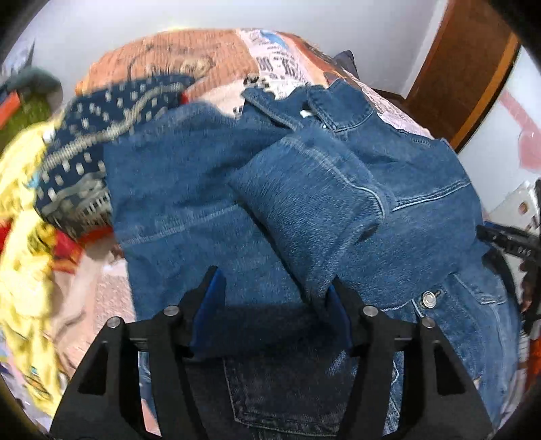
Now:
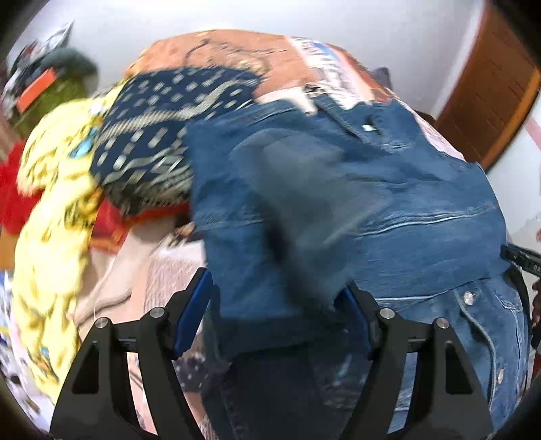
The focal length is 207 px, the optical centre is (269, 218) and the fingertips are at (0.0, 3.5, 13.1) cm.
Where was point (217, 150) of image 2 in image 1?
[128, 167]
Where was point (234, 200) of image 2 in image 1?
[149, 215]
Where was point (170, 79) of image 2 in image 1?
[103, 98]
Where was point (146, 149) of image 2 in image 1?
[75, 176]
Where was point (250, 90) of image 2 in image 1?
[172, 96]
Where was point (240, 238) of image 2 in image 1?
[153, 253]
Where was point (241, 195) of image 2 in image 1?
[155, 208]
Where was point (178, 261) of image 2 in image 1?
[115, 277]
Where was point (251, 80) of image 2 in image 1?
[174, 85]
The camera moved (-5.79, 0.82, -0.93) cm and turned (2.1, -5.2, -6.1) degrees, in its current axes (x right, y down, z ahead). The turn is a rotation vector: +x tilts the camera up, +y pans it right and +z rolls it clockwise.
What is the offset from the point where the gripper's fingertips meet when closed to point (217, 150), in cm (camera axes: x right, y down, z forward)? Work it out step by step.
Same point in image 1: (128, 167)
Lens distortion: too large to triangulate
Estimated depth: about 16.7 cm
Right of the camera: about -4.5 cm
Down from the camera: about -5.9 cm
Offset = (right, down, depth) - fingertips = (-4.5, -5.9, 16.7) - (0.0, 3.5, 13.1) = (-4.5, -9.4, 3.6) cm
Between the fingers? no
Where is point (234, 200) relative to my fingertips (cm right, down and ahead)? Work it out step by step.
Same point in image 1: (149, 215)
Lens distortion: too large to triangulate
Estimated depth: about 16.3 cm
Right of the camera = (x - centre x) * depth / focal length = (234 - 269) * 16.3 / 207 = -2.8 cm
Down from the camera = (y - centre y) * depth / focal length = (200 - 218) * 16.3 / 207 = -1.4 cm
Offset = (right, down, depth) - fingertips = (-2.8, -1.4, 16.3) - (0.0, 3.5, 13.1) = (-2.8, -4.9, 3.2) cm
Between the fingers? no
